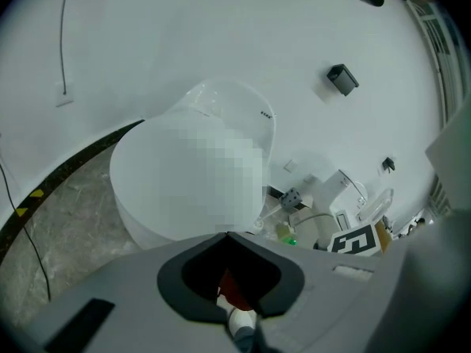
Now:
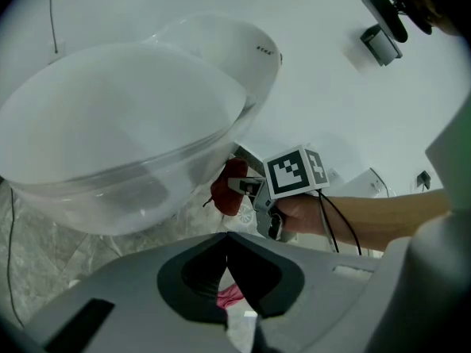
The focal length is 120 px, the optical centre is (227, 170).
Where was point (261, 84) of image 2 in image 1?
[266, 140]
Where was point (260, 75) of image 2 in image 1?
[264, 133]
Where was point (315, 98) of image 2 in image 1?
[293, 128]
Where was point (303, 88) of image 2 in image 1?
[284, 122]
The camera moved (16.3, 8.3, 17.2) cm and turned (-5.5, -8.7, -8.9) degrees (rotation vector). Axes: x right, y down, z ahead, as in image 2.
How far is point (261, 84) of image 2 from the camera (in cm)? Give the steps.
Match in image 1: (266, 140)
Lens distortion: too large to triangulate
Depth: about 26.0 cm
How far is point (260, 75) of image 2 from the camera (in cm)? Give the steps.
Match in image 1: (264, 133)
Lens distortion: too large to triangulate
Depth: about 26.2 cm
